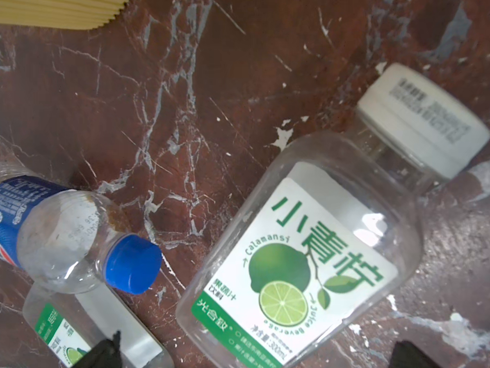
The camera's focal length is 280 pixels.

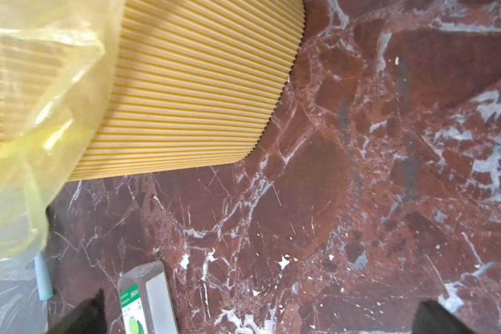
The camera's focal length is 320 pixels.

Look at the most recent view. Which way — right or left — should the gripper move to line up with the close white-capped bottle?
Left

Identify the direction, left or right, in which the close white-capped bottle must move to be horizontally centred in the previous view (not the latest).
Left

